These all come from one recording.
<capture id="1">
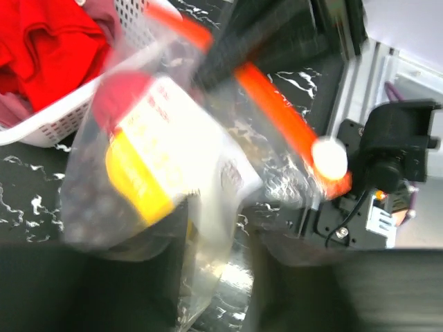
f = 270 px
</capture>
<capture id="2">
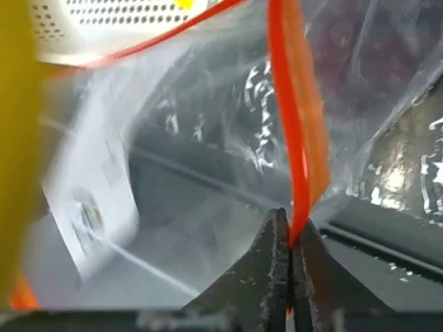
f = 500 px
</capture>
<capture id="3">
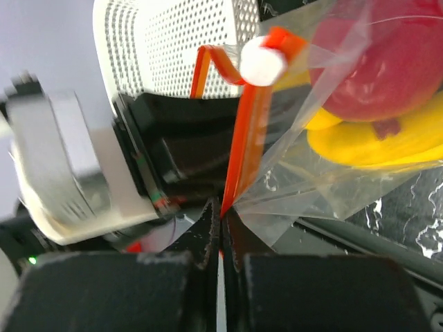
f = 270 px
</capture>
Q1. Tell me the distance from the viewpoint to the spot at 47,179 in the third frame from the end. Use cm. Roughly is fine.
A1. 34 cm

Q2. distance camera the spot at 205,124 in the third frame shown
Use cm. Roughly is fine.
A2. 16 cm

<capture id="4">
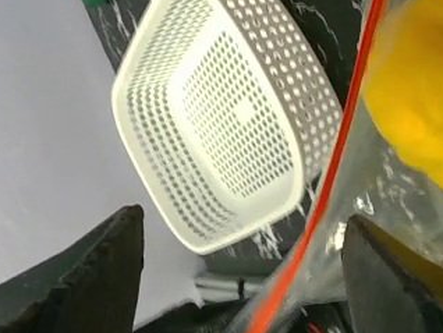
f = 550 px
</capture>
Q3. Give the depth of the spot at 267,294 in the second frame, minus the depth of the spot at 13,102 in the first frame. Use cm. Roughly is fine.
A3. -21 cm

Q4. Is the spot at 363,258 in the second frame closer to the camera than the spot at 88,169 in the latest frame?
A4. yes

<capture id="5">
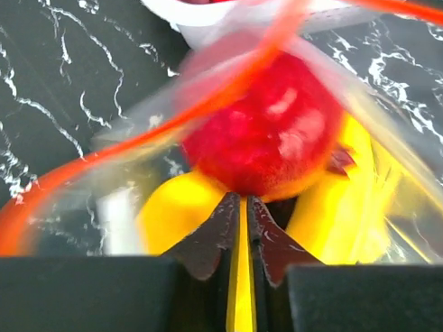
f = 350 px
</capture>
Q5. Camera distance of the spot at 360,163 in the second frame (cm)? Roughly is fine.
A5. 38 cm

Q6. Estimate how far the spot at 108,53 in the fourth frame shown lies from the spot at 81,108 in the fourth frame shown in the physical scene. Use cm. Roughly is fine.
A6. 11 cm

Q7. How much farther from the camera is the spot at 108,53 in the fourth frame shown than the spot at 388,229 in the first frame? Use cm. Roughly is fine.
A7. 51 cm

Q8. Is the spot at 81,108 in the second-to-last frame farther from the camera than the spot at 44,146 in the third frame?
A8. yes

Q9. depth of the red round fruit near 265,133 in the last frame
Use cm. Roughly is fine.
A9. 15 cm

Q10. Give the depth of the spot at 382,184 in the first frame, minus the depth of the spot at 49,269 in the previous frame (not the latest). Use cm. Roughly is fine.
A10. 21 cm

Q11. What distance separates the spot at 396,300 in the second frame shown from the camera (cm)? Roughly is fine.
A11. 38 cm

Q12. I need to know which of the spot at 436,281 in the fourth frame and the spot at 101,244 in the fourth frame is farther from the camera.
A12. the spot at 101,244 in the fourth frame

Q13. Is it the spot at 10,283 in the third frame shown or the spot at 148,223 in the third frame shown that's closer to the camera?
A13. the spot at 10,283 in the third frame shown

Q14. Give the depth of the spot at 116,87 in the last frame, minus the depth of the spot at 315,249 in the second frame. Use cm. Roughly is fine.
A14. 20 cm

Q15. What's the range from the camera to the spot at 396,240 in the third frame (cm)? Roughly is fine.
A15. 32 cm

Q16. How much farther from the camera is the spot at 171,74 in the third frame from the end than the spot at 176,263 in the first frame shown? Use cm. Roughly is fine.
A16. 40 cm

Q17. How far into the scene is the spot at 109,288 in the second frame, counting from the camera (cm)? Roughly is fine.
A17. 66 cm

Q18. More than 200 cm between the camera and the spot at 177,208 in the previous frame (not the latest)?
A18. no

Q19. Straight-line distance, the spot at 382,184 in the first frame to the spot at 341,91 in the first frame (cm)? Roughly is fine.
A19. 23 cm

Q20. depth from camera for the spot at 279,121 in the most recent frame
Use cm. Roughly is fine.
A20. 15 cm

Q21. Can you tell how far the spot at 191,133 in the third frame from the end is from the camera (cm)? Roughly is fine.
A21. 16 cm

